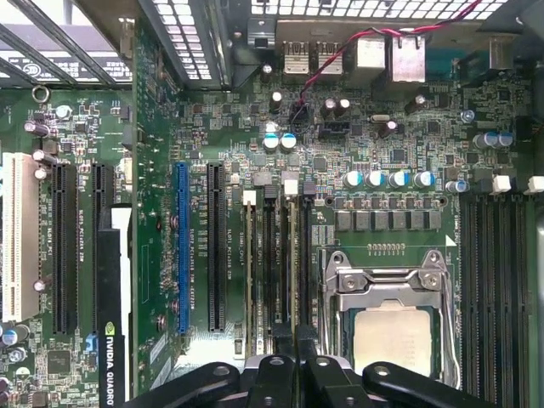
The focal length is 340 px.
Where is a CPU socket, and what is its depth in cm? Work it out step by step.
Pixel: (387, 326)
Edge pixels: (319, 319), (452, 318)
Size in the image = sqrt((452 - 319)^2 + (319 - 318)^2) = 133 px
Physical size: about 7.5 cm
Distance = focal length * physical size / size in the image = 340 * 7.5 / 133 = 19.2 cm
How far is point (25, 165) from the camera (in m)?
0.17
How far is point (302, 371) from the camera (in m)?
0.12
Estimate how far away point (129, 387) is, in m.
0.12
